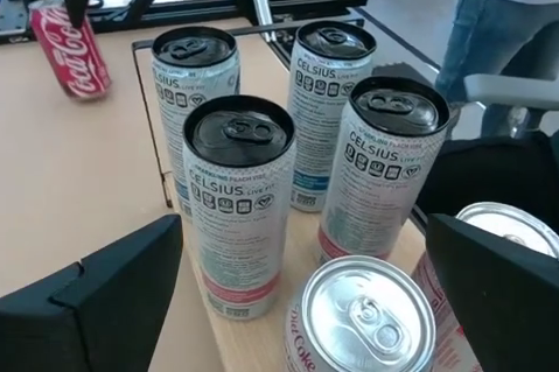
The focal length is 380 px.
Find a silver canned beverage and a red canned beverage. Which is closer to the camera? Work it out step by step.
Silver canned beverage: at (333, 49), depth ≈ 25.1 cm
Red canned beverage: at (69, 41), depth ≈ 48.5 cm
Compare the depths: 25.1 < 48.5
Closer: silver canned beverage
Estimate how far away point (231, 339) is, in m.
0.261
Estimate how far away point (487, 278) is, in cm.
8.1
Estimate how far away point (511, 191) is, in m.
0.523
